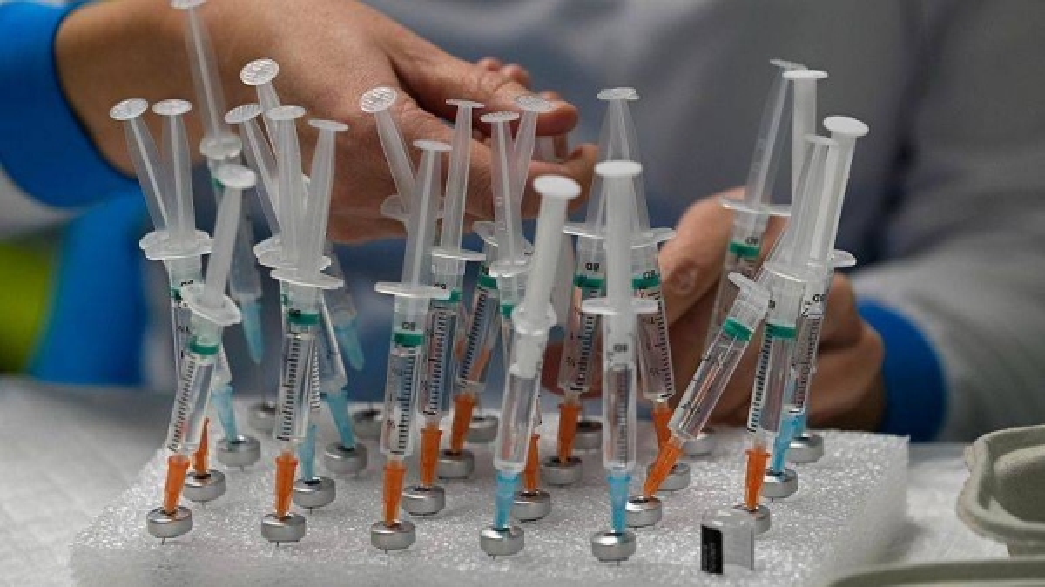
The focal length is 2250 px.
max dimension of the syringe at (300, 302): 5 in
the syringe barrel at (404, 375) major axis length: 2 in
